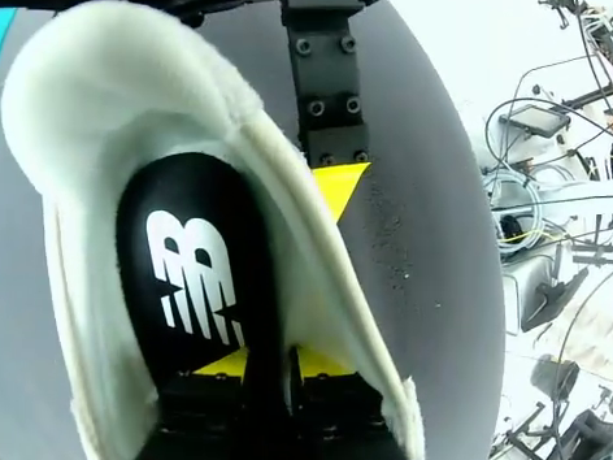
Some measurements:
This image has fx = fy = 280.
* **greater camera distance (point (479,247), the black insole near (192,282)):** Point (479,247)
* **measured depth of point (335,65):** 7.7 cm
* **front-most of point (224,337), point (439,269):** Point (224,337)
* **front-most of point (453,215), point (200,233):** Point (200,233)
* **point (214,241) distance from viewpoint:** 9.1 cm
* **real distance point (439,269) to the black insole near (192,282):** 13.3 cm
